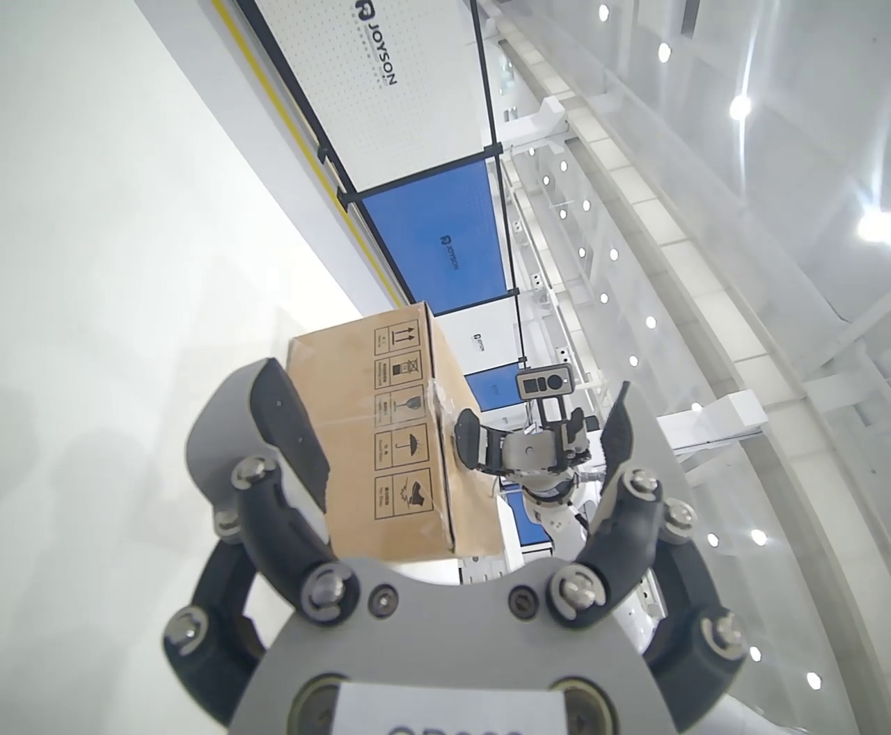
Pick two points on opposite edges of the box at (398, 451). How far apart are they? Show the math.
Actual span: about 23.1 cm
Edge pixels: (364, 318), (427, 560)
Span in the image = sqrt((427 - 364)^2 + (560 - 318)^2) = 250 px
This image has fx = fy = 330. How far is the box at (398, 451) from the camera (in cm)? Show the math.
Distance from the camera = focal length * actual span / span in the image = 330 * 23.1 / 250 = 30.5 cm
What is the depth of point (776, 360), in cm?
488.3
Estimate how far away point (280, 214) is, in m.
0.410
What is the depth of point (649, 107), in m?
5.582
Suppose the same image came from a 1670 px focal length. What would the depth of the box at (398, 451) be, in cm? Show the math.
Distance from the camera = focal length * actual span / span in the image = 1670 * 23.1 / 250 = 154.3 cm
